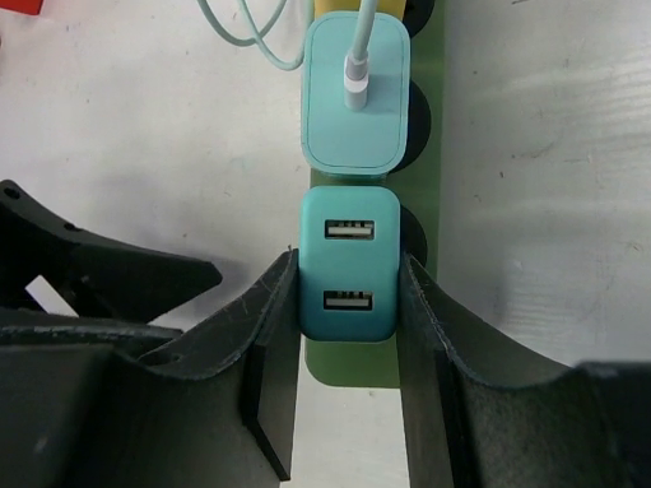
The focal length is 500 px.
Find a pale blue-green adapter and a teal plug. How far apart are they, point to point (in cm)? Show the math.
Pale blue-green adapter: pixel (357, 135), depth ≈ 12.5 cm
Teal plug: pixel (347, 282), depth ≈ 13.0 cm
Difference across the image ≈ 3.7 cm
Depth difference = 13.0 - 12.5 = 0.5 cm
Total distance = √(difference across the image² + depth difference²) = √(3.7² + 0.5²) = 3.7 cm
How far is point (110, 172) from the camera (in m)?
0.356
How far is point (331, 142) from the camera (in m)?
0.125
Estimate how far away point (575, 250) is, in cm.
18.2
